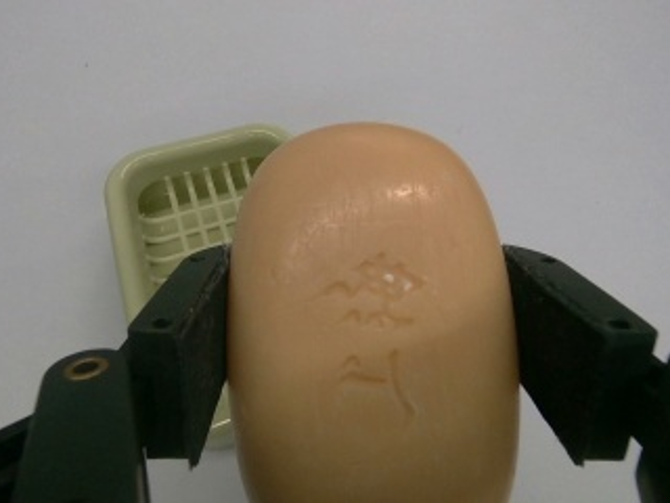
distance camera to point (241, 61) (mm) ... 261
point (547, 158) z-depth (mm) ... 252
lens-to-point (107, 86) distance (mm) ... 244
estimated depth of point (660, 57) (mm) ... 298
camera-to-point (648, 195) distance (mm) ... 247
